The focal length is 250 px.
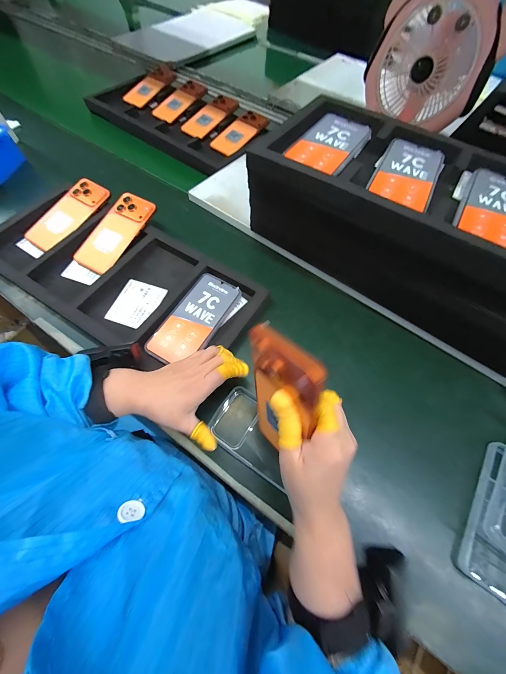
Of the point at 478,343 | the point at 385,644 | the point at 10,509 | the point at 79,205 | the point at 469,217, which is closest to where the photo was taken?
the point at 10,509

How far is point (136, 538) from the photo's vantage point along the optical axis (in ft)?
0.616

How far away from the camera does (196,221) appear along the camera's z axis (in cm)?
52.1

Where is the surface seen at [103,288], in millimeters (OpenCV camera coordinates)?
(-251, -82, 422)

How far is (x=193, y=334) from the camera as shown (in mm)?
389

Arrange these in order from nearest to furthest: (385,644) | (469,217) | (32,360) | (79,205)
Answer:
(385,644)
(32,360)
(469,217)
(79,205)

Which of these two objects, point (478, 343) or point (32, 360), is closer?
point (32, 360)

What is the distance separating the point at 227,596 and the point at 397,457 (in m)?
0.260

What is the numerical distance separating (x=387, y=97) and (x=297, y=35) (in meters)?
0.908

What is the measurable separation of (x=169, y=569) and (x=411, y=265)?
1.313 ft

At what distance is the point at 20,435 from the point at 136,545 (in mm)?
126

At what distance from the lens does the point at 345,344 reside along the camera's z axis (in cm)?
42.0

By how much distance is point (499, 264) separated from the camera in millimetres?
263

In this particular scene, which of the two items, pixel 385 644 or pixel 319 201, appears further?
pixel 319 201

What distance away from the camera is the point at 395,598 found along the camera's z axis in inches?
8.35

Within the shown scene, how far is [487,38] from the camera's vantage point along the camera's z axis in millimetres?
476

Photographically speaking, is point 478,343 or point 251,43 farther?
point 251,43

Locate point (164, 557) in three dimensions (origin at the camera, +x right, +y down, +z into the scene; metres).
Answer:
(-0.065, 0.162, 0.184)

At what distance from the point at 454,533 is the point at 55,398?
486mm

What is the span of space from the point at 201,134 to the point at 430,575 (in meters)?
0.942

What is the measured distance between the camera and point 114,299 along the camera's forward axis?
42.4 cm

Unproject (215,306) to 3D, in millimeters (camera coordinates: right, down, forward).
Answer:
(-61, -50, 411)

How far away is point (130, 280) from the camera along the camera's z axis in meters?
0.440
